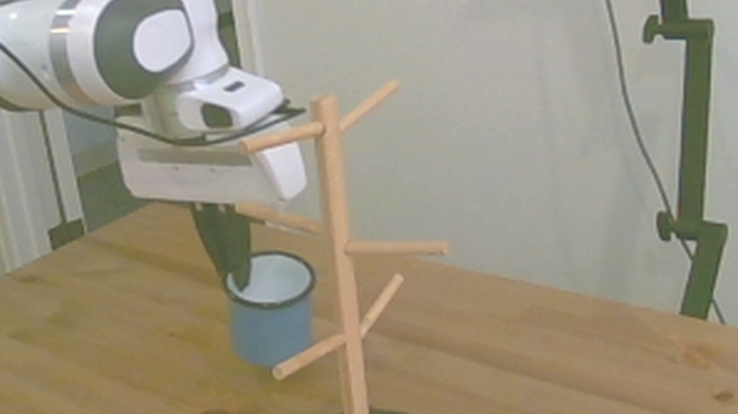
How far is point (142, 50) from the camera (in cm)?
76.3
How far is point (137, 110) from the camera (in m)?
0.935
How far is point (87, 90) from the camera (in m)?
0.770
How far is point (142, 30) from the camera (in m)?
0.763
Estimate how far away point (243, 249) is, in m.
0.931
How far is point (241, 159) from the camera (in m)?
0.866
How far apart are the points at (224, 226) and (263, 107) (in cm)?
14.0
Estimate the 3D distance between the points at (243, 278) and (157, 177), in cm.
12.8
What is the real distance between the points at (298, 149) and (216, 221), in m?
0.118
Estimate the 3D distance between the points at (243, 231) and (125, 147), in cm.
14.1
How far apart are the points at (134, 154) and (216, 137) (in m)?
0.123
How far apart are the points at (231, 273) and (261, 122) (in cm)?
17.3
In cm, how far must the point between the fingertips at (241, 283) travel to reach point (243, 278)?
1.3
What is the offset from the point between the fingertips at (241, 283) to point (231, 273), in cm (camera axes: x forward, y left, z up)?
-1.5, 0.9, 1.2
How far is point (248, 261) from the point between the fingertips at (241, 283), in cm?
2.6
